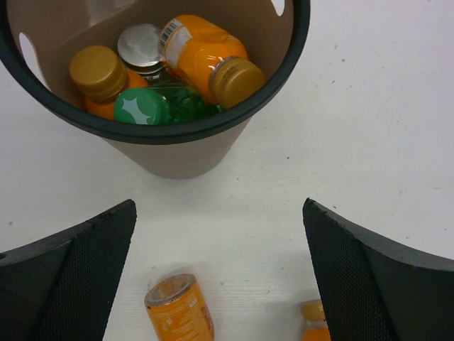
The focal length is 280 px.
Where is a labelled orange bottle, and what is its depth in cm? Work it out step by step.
Position in the image: (100, 74)
Endpoints: (84, 97), (121, 61)
Span in pixels = sqrt((121 - 84)^2 + (97 - 61)^2) = 52 px
True span: about 4.2 cm
Depth = focal length * true span / span in pixels = 280 * 4.2 / 52 = 22.6 cm
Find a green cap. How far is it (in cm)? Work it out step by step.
Position in the image: (139, 106)
Endpoints: (115, 106), (169, 106)
Span in pixels = 169 - 115 = 54 px
True span: about 3.1 cm
Depth = focal length * true span / span in pixels = 280 * 3.1 / 54 = 16.1 cm
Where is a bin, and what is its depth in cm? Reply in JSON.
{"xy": [183, 150], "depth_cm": 19.9}
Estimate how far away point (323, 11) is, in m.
0.474
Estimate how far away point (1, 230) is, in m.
0.351
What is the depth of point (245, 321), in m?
0.363
